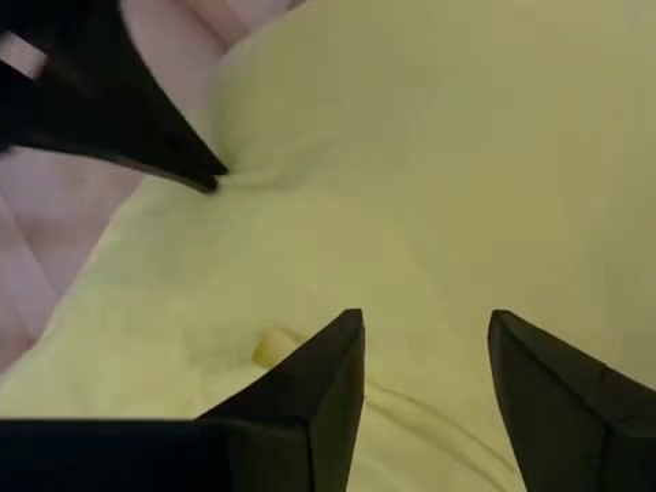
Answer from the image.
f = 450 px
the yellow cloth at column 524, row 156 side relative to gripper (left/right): right
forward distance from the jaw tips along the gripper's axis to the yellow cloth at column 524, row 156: 7.2 cm
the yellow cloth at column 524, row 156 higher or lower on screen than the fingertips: higher
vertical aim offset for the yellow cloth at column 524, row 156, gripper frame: up: 2.9 cm
